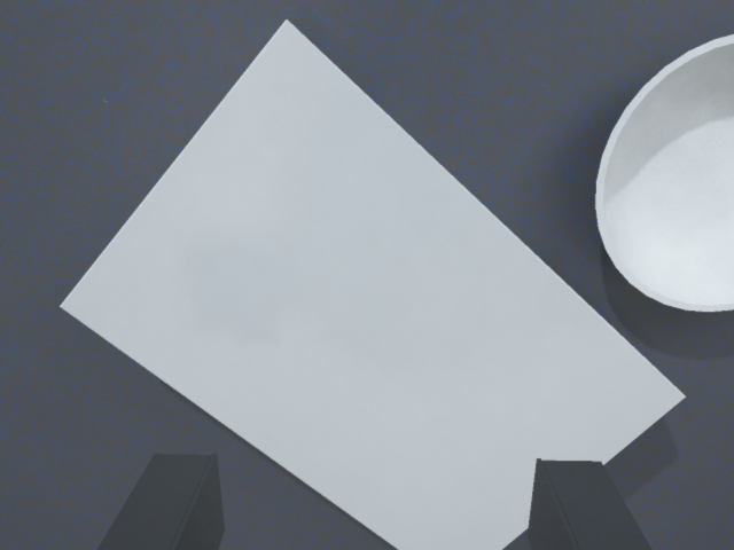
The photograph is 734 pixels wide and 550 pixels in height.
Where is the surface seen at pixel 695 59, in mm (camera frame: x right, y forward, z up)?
(124, 213, 81)

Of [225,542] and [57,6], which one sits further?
[225,542]

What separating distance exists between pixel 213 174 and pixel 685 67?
0.183 metres

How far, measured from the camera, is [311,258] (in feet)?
0.704

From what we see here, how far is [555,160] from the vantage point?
0.815 feet

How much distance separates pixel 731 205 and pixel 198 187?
22.8cm

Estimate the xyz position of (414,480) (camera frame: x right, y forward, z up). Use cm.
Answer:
(2.1, 24.7, -9.0)

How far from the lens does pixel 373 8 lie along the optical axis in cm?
22.8

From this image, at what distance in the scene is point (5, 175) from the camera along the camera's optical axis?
24.7cm

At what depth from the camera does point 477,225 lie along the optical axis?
0.694 ft

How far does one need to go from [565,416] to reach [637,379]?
1.28 inches

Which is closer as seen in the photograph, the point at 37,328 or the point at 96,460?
the point at 37,328

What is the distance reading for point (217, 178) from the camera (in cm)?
20.5

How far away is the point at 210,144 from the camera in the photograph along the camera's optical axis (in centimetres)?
20.1

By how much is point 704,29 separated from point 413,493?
230mm

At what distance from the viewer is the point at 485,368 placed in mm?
230

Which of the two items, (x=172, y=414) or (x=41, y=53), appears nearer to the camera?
(x=41, y=53)
